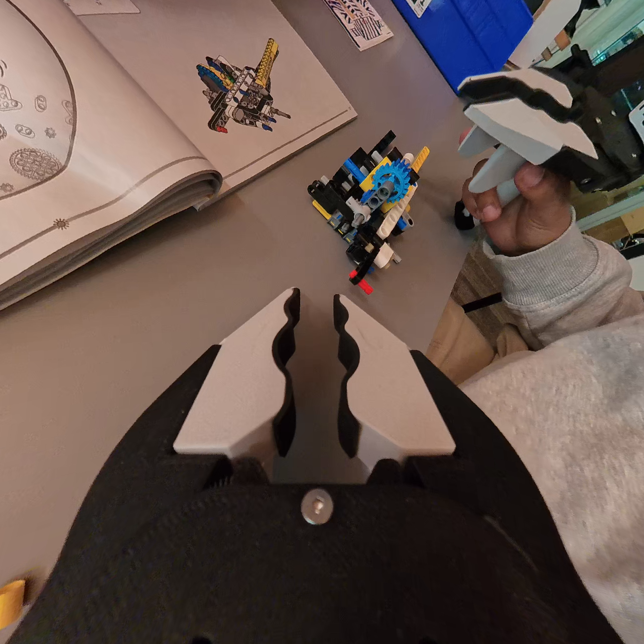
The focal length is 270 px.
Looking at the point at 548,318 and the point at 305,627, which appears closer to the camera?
the point at 305,627

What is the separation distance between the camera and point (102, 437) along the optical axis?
100 millimetres

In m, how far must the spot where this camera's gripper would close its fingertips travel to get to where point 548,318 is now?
0.291

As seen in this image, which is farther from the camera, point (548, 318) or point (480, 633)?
point (548, 318)

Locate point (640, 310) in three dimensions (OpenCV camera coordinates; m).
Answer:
(0.330, -0.012, 0.280)

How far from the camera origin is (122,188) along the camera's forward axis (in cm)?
10.4

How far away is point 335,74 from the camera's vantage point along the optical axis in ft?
0.830

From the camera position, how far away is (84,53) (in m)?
0.103

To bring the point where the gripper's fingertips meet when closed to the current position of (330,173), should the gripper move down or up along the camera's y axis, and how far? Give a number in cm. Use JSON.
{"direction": "up", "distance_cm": 10.1}

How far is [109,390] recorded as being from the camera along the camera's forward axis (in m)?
0.105

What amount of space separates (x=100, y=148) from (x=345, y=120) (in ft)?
0.665

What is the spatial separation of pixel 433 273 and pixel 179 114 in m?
0.219

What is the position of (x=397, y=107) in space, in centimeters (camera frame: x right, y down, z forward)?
(8.5, -24.0, 30.2)

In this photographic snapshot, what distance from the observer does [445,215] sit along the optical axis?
0.963ft

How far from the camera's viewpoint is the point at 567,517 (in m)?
0.161

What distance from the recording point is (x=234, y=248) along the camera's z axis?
0.150 m

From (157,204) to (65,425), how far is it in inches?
3.62

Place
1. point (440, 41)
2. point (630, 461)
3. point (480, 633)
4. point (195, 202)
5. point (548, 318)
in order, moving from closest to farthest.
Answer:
point (480, 633)
point (195, 202)
point (630, 461)
point (548, 318)
point (440, 41)

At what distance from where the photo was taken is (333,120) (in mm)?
227

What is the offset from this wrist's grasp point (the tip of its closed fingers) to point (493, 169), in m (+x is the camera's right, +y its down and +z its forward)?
(0.125, -0.096, 0.044)

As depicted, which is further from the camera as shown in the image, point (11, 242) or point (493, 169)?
point (493, 169)

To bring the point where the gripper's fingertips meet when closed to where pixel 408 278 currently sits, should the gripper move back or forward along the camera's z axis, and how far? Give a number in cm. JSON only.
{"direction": "forward", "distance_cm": 7.5}

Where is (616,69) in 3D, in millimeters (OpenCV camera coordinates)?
(1664, -1426, 1524)

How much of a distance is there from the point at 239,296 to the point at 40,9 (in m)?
0.124

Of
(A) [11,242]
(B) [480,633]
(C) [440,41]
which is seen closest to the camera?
(B) [480,633]

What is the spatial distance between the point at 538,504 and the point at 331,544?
0.043m

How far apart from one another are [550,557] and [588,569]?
170 millimetres
